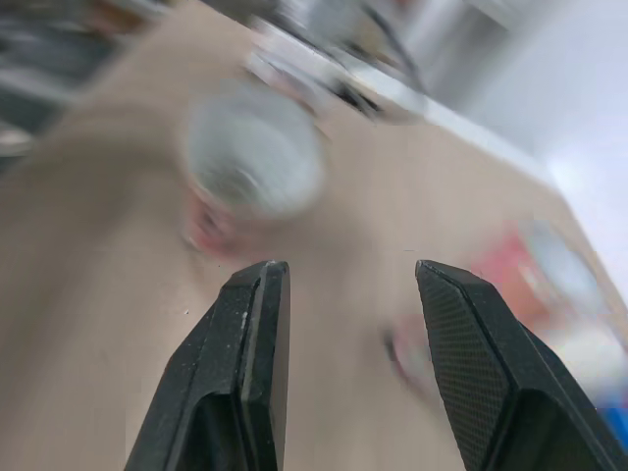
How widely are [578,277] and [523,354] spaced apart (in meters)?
0.21

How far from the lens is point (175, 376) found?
0.201 feet

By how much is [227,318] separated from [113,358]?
181mm

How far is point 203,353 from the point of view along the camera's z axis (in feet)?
0.21

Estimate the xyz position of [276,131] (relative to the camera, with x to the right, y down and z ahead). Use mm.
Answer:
(-25, -65, 240)

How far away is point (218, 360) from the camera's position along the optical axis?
0.201ft

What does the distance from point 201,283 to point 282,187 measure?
9.0cm

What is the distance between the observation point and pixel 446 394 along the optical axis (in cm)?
8.3

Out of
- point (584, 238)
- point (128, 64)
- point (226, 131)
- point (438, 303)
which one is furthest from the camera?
point (584, 238)

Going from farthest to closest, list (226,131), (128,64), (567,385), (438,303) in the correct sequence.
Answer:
(128,64) > (226,131) > (438,303) > (567,385)

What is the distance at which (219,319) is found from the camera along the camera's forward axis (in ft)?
0.23

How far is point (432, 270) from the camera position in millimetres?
93

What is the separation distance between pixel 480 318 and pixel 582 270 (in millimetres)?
219

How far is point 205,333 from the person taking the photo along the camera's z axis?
2.64 inches

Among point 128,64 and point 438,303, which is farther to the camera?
point 128,64

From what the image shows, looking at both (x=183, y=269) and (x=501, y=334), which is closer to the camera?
(x=501, y=334)

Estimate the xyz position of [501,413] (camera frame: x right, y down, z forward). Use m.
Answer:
(0.030, 0.028, 0.061)

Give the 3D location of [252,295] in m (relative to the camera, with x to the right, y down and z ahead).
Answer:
(-0.012, 0.011, 0.074)

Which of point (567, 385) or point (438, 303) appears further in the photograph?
point (438, 303)

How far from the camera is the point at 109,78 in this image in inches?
14.03

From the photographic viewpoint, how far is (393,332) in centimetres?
32.6

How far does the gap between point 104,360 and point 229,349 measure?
185mm
